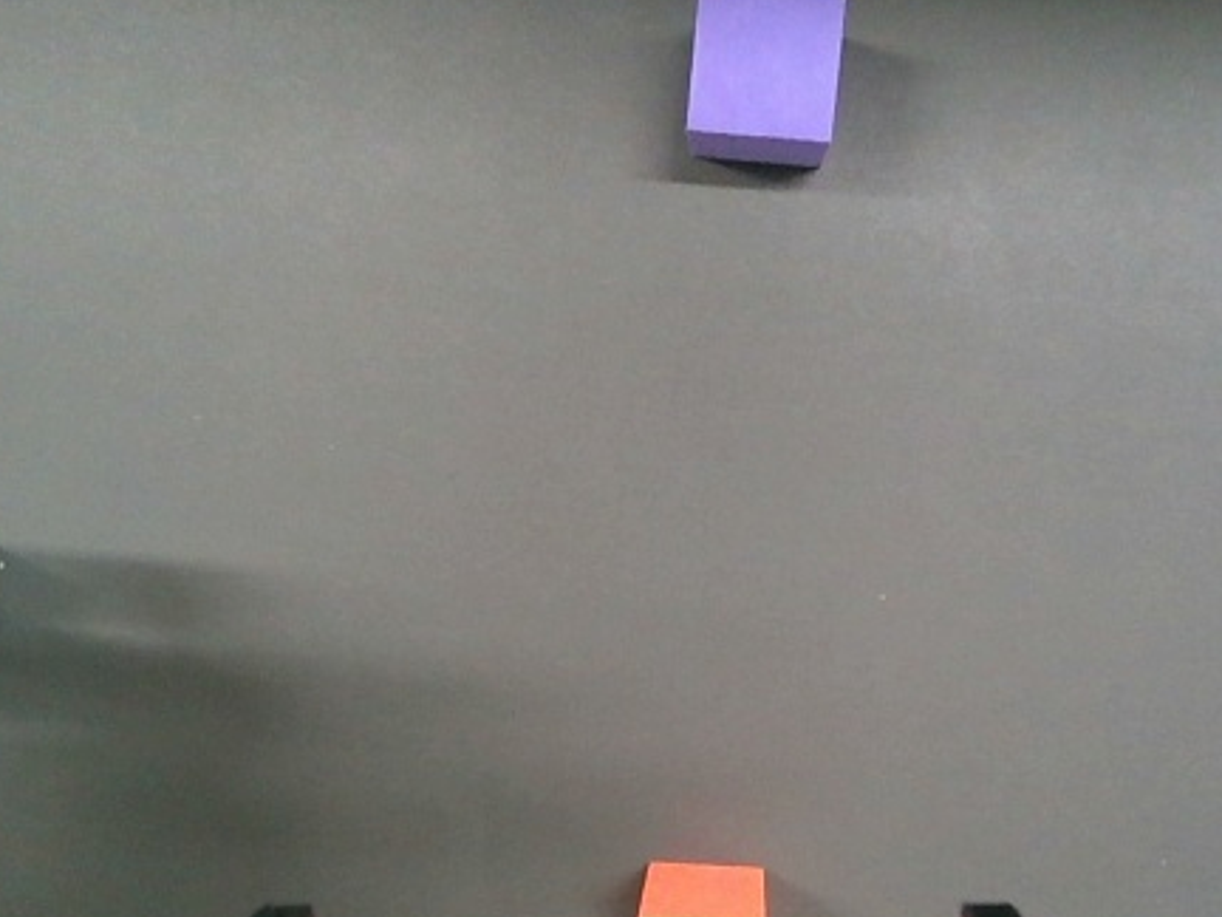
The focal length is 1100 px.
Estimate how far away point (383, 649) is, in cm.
56.2
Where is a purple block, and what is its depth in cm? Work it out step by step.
Pixel: (767, 41)
Opposite edges: (694, 67), (835, 80)
Span in pixels = √((835 - 694)² + (80 - 67)²) = 142 px
Physical span ≈ 5.8 cm
Distance = focal length × physical span / span in pixels = 1100 × 5.8 / 142 = 44.9 cm
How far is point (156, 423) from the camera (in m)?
0.55
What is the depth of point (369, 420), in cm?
54.2
